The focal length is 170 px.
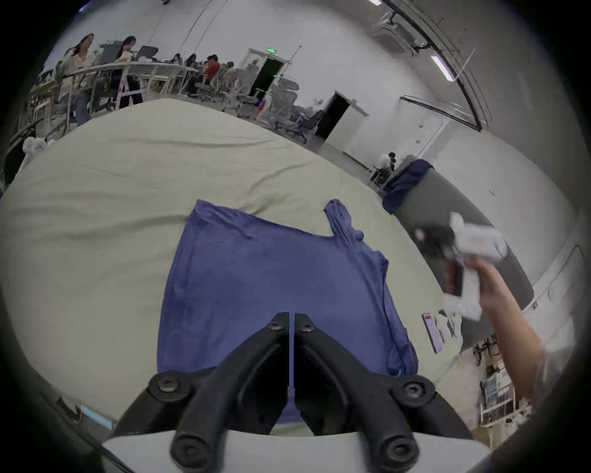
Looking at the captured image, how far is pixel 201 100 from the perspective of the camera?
2.959 m

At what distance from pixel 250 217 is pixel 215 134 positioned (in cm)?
51.8

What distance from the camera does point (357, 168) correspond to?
5959 mm

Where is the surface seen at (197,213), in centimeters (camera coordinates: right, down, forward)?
(-19.2, -4.7, 30.9)

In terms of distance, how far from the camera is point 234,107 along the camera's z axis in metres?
3.057

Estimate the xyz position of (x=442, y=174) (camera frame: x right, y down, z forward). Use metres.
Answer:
(6.099, -2.606, 5.299)

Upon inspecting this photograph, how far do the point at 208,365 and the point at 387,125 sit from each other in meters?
8.667

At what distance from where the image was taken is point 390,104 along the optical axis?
205.26 inches

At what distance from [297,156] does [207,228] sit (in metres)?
0.789

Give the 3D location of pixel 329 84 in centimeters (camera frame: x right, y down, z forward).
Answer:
(125.8, -567.3, 480.1)

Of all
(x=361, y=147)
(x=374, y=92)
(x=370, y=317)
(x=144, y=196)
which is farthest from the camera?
(x=361, y=147)

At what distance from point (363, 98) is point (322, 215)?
7.565 meters

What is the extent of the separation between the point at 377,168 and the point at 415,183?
16.551 feet

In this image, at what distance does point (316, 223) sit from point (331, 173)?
649 millimetres

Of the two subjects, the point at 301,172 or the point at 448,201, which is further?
the point at 448,201

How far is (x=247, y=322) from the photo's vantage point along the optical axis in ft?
0.763

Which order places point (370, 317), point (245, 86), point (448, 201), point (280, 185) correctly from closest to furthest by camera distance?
point (370, 317) → point (280, 185) → point (448, 201) → point (245, 86)

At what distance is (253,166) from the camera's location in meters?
0.562

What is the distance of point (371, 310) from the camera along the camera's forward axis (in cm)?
37.5

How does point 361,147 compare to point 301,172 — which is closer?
point 301,172

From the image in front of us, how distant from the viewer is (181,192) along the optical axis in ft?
1.064

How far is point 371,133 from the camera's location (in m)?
6.225

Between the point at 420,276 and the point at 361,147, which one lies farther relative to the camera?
the point at 361,147
